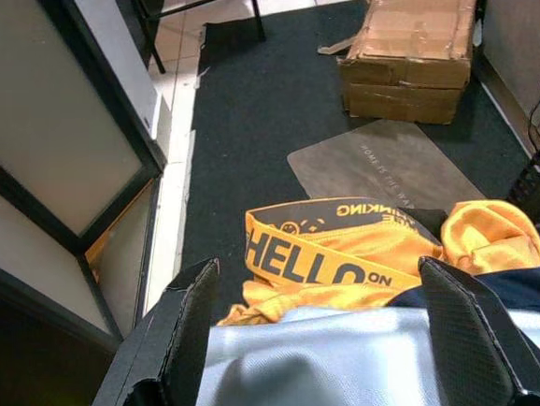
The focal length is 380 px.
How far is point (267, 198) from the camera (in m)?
0.917
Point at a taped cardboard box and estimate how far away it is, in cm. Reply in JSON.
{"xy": [405, 65], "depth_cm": 85.0}
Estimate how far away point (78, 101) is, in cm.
78.7
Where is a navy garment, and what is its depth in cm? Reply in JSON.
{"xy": [534, 289], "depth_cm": 14.3}
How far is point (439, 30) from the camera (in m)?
0.870
